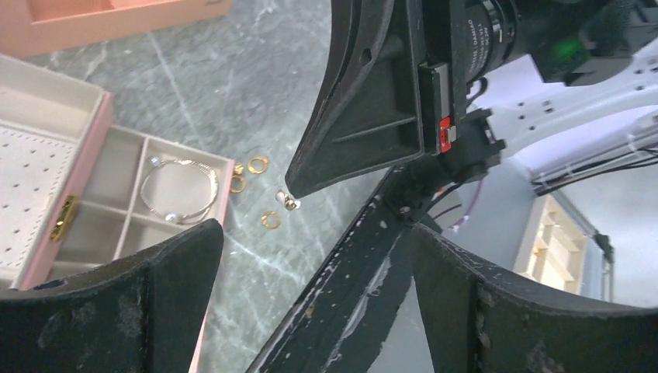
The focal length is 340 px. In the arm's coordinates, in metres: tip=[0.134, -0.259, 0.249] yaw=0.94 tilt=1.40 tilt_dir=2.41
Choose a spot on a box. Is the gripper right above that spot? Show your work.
Box: pixel (46, 26)
Where the gripper would land: (207, 301)
Offset right in the image ≈ -0.203 m
Offset up in the image ≈ 0.238 m
Image right, in the arm's axes = (cos(yaw), sin(yaw)) = (cos(0.94), sin(0.94)) = (0.590, 0.808)
Image up, in the arm's axes = (-sin(yaw), cos(yaw)) = (-0.808, 0.590)
Move = offset right · image right + offset up · image up = -0.203 · (0.590, 0.808) + 0.238 · (-0.808, 0.590) = (-0.312, -0.024) m
Goal = tip + move = (0.134, -0.259) + (-0.312, -0.024) = (-0.178, -0.283) m
Distance to move = √((-0.312)² + (-0.024)²) = 0.313 m
Lined up (within 0.02 m)? 0.313 ≥ 0.02, so no
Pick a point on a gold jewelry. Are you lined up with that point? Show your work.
Gold jewelry: pixel (257, 158)
Where the gripper would land: (207, 301)
Offset right in the image ≈ 0.031 m
Offset up in the image ≈ 0.176 m
Image right, in the arm's axes = (cos(yaw), sin(yaw)) = (cos(0.94), sin(0.94)) = (0.590, 0.808)
Image up, in the arm's axes = (-sin(yaw), cos(yaw)) = (-0.808, 0.590)
Move = offset right · image right + offset up · image up = 0.031 · (0.590, 0.808) + 0.176 · (-0.808, 0.590) = (-0.124, 0.129) m
Goal = tip + move = (0.134, -0.259) + (-0.124, 0.129) = (0.010, -0.130) m
Distance to move = √((-0.124)² + 0.129²) = 0.179 m
Lined up (within 0.02 m)? 0.179 ≥ 0.02, so no
